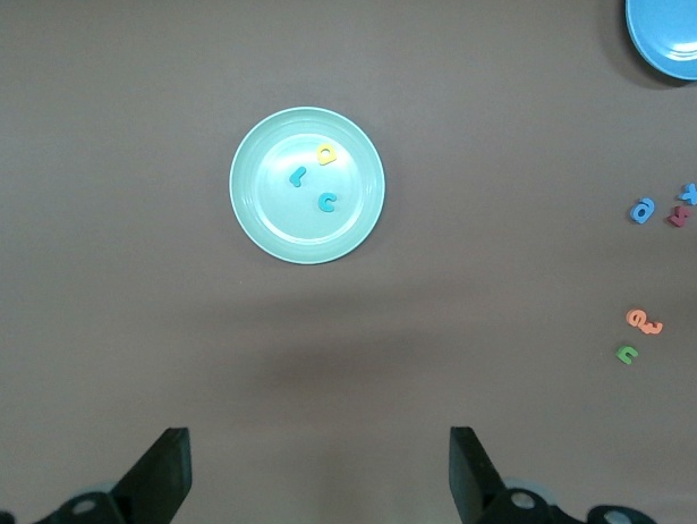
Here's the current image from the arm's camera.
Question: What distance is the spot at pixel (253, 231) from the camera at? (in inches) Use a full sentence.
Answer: The spot at pixel (253, 231) lies at roughly 22.5 in from the camera.

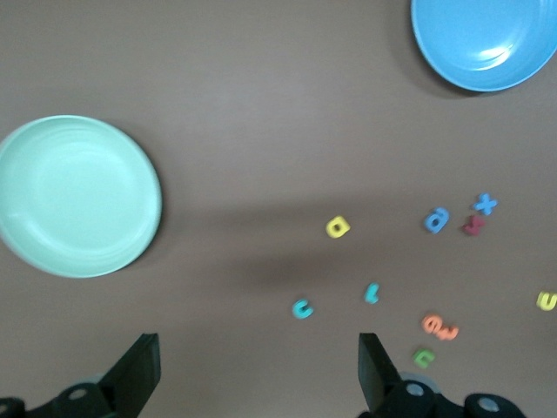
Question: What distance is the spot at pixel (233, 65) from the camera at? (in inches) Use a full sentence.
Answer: The spot at pixel (233, 65) lies at roughly 16.3 in from the camera.

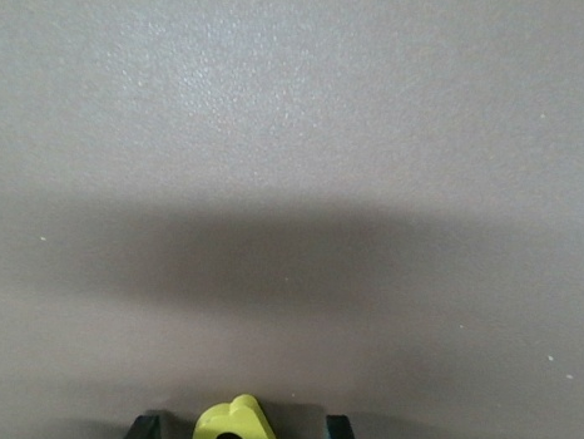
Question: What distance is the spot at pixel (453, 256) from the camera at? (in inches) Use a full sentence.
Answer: The spot at pixel (453, 256) lies at roughly 5.9 in from the camera.

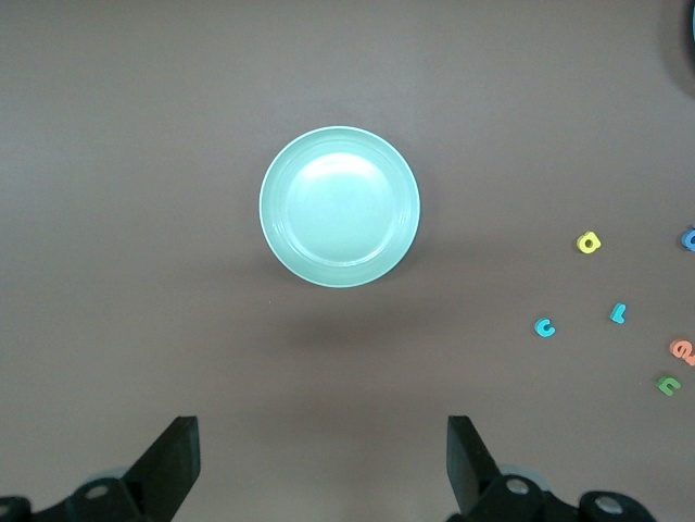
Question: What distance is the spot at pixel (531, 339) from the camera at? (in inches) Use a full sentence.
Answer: The spot at pixel (531, 339) lies at roughly 22.8 in from the camera.

